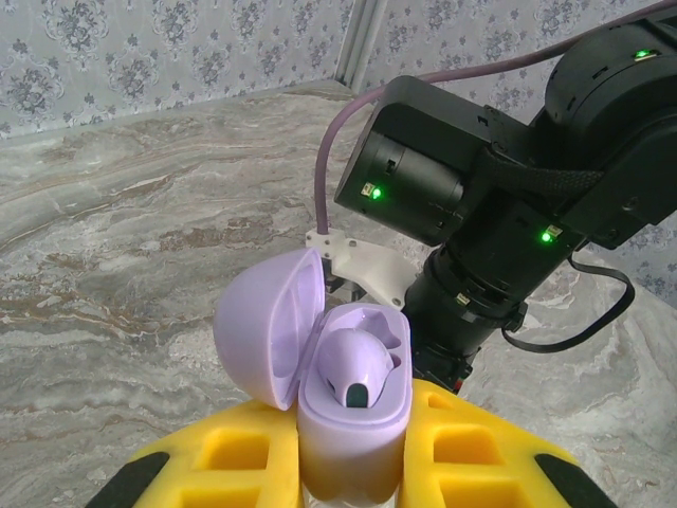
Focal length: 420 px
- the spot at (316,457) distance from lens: 6.9 cm
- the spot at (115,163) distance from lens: 45.2 cm
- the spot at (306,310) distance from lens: 8.9 cm
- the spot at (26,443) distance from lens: 25.5 cm
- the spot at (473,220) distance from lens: 21.9 cm
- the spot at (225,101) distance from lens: 62.1 cm
